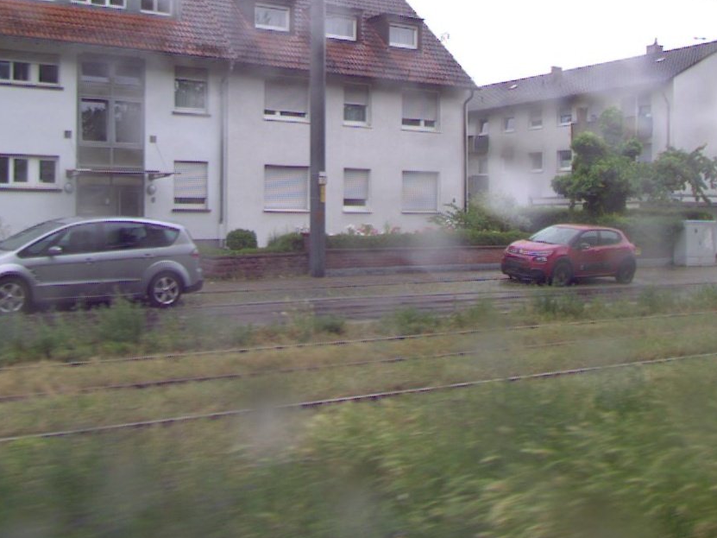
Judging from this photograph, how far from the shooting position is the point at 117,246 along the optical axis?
1506 cm

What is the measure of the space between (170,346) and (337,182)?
744 inches

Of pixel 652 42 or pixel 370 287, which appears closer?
pixel 370 287

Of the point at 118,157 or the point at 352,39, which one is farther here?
the point at 352,39

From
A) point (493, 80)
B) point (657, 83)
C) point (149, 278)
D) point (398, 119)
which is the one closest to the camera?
point (149, 278)

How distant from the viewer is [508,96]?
2228 inches

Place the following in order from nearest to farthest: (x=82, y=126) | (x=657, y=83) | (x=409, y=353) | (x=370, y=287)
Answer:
(x=409, y=353) < (x=370, y=287) < (x=82, y=126) < (x=657, y=83)

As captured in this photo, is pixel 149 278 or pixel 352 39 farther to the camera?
pixel 352 39

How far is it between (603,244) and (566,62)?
40906 millimetres

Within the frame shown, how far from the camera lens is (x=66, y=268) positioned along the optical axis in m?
14.6

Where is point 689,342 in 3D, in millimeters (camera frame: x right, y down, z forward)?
(4105, 863, 11171)

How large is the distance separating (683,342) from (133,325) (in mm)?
6896

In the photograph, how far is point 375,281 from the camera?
66.0ft

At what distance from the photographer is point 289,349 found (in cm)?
1006

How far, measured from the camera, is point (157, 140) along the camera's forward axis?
2504 centimetres

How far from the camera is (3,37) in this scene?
72.9 feet

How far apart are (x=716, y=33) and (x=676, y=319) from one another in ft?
143

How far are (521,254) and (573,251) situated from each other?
1361mm

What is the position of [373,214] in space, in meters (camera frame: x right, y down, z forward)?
(0.47, -1.84, 29.81)

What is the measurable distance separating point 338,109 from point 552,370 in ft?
68.7

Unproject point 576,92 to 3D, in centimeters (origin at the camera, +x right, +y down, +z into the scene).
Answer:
(1335, -1044, 5325)

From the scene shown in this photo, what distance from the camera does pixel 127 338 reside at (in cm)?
1030

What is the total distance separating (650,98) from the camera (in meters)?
49.0
